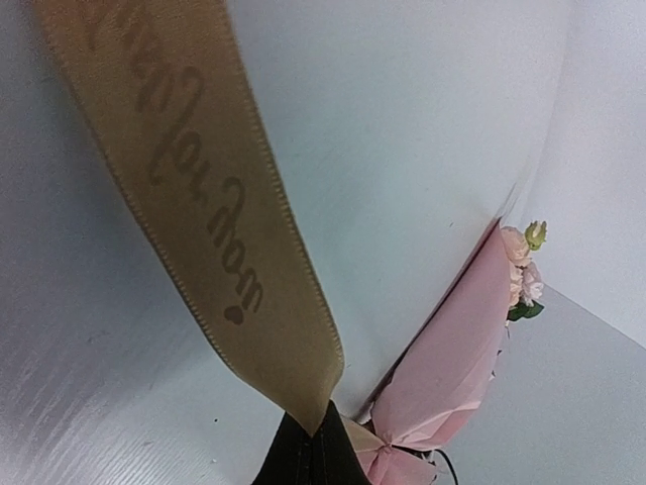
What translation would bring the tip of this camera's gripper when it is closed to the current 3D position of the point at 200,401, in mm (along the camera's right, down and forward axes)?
(-41, 8, 16)

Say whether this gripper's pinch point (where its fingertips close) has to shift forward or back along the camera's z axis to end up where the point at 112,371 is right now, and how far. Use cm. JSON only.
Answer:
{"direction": "back", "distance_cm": 1.9}

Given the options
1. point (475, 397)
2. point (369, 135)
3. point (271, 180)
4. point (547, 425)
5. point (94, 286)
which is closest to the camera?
point (94, 286)

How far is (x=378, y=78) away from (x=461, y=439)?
96.7 centimetres

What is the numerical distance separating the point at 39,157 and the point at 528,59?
31.3 centimetres

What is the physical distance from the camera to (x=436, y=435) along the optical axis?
316mm

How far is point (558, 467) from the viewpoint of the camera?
61.5cm

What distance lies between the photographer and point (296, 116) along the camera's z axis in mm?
83

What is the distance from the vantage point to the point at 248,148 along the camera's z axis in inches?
2.94

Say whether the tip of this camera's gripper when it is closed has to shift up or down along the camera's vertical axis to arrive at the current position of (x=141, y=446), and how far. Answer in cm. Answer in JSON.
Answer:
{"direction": "down", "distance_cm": 2.3}

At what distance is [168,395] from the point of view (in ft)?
0.313

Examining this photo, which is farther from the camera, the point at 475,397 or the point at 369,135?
the point at 475,397

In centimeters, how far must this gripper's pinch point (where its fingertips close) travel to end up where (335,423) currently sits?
2.0

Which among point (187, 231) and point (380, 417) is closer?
point (187, 231)

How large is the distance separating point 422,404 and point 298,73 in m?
0.324

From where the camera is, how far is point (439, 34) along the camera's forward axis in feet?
0.368

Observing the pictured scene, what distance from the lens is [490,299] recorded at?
0.324 meters

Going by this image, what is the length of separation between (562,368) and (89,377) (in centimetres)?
108.4

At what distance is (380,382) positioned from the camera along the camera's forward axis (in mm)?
315

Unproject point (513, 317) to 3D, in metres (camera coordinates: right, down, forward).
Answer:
(0.263, 0.108, 0.395)

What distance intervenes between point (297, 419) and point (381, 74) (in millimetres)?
102

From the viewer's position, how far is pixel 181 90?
5.8cm

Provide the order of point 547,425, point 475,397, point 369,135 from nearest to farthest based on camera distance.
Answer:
1. point 369,135
2. point 475,397
3. point 547,425

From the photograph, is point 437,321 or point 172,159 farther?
point 437,321

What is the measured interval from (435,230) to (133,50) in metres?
0.197

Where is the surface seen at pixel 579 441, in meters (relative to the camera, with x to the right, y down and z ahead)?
(0.728, 0.561, 0.628)

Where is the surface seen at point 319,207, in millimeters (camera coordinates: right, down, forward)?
(2, -9, 108)
